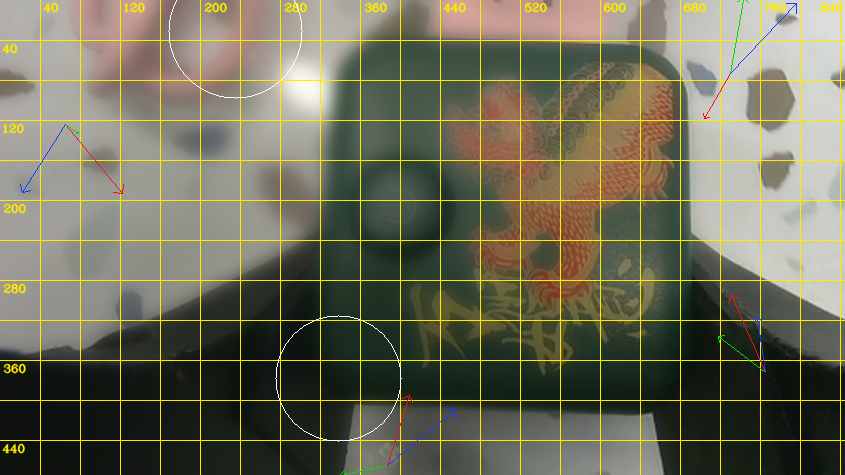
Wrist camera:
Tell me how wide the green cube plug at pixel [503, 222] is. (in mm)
55 mm
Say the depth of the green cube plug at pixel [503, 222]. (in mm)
93 mm
